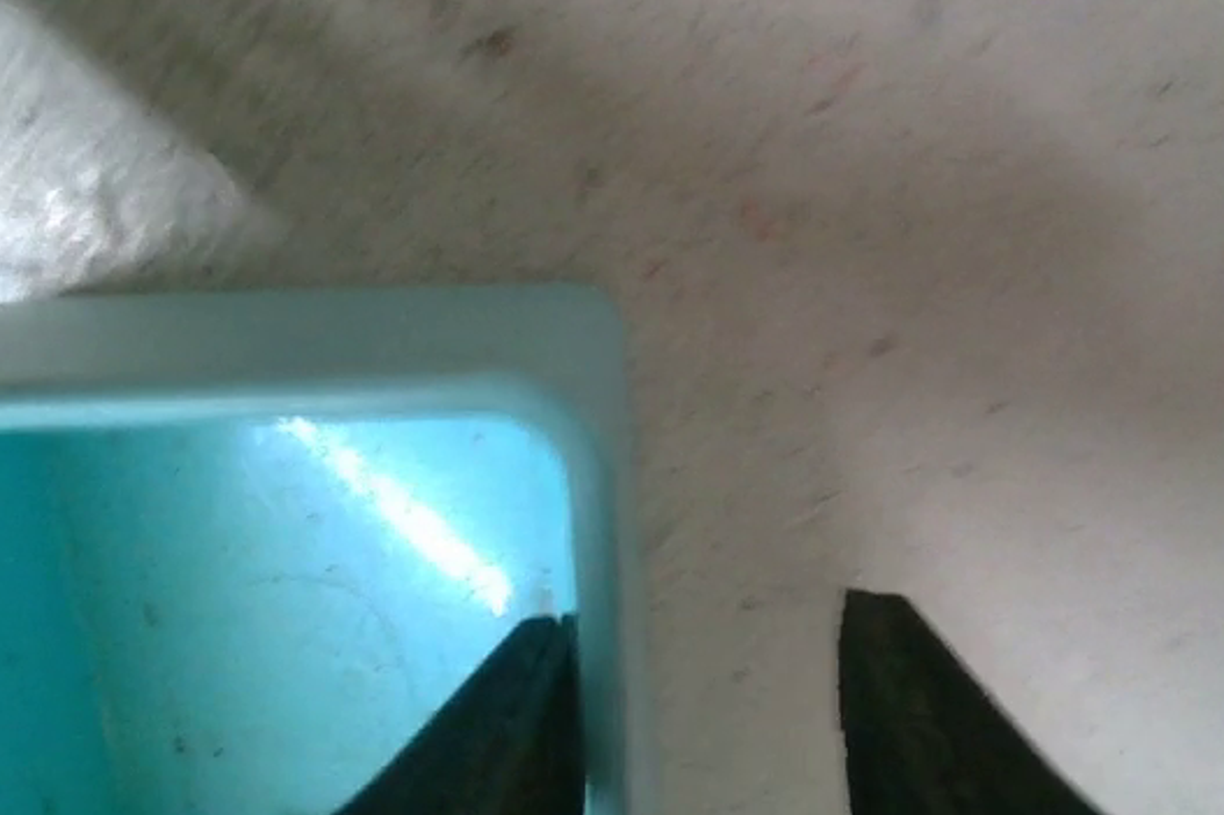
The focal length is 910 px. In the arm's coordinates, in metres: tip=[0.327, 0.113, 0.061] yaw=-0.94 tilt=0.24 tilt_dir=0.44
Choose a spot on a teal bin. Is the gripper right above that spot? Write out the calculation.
Teal bin: at (256, 518)
Spot straight below the gripper: (689, 480)
Offset right in the image ~ -0.069 m
Offset up in the image ~ -0.006 m
Image right, in the arm's axes = (cos(yaw), sin(yaw)) = (cos(-0.94), sin(-0.94)) = (0.590, -0.808)
Image up, in the arm's axes = (-sin(yaw), cos(yaw)) = (0.808, 0.590)
Move = offset right * image right + offset up * image up = -0.069 * (0.590, -0.808) + (-0.006) * (0.808, 0.590) = (-0.046, 0.052) m
Goal = tip + move = (0.327, 0.113) + (-0.046, 0.052) = (0.281, 0.165) m
Length of the move = sqrt((-0.046)**2 + 0.052**2) = 0.069 m
Lined up (within 0.02 m)? 0.069 >= 0.02, so no
